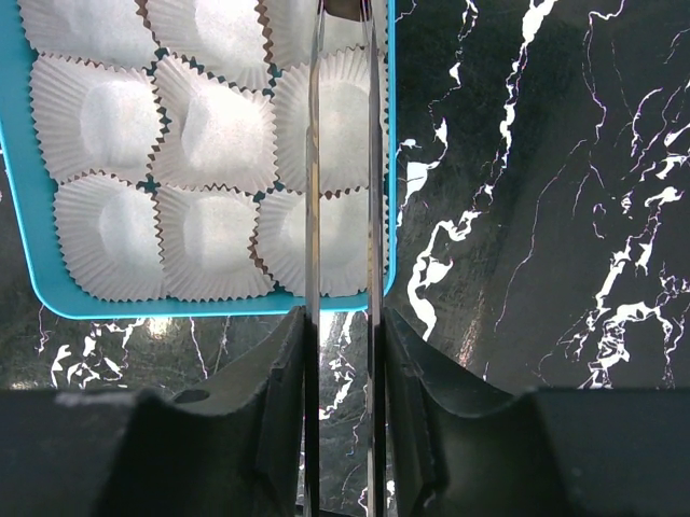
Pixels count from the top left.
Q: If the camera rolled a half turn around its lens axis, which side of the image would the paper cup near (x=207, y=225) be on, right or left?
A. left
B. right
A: B
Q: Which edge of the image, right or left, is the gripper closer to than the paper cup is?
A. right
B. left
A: A
